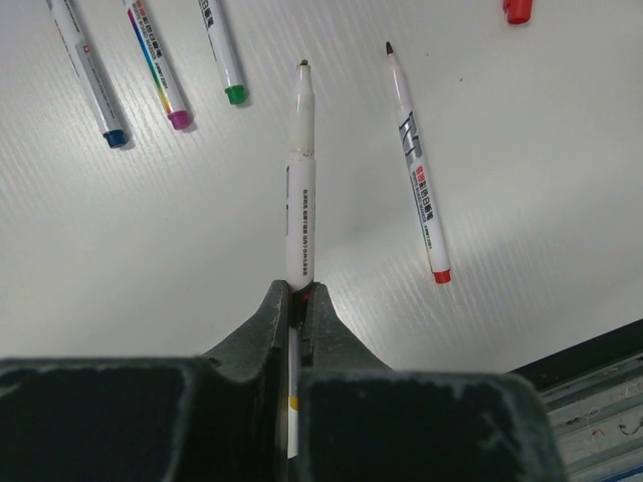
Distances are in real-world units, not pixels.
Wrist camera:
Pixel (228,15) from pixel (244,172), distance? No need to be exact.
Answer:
That's roughly 8 cm.
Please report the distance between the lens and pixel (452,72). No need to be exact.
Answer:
Its depth is about 21 cm.
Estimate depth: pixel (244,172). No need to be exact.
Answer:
Estimated at 22 cm.
